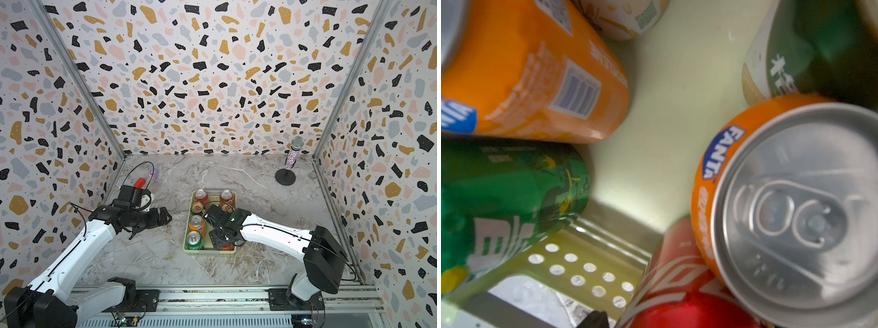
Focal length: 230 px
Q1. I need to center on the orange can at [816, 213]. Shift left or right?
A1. right

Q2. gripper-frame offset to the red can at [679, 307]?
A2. left 0.4 cm, up 2.2 cm and back 1.0 cm

